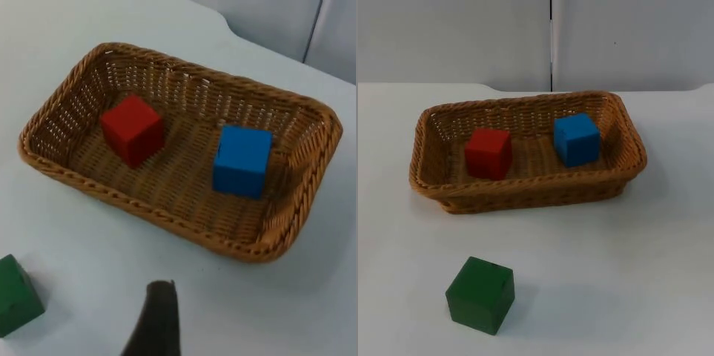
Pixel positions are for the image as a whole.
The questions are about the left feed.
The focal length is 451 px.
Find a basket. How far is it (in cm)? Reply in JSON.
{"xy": [141, 204], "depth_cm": 42.2}
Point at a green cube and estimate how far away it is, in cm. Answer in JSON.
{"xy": [3, 296], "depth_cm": 40.5}
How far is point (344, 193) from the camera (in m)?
0.479
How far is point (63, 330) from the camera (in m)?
0.431
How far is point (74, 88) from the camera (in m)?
0.518
